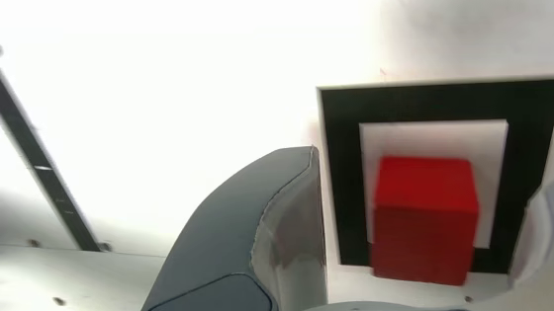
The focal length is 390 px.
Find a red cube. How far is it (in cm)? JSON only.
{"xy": [425, 215], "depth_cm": 15.0}
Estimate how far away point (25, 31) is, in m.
0.186
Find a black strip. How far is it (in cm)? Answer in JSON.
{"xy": [40, 166], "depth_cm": 23.6}
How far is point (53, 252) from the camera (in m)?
0.283
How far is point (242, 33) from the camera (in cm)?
16.4
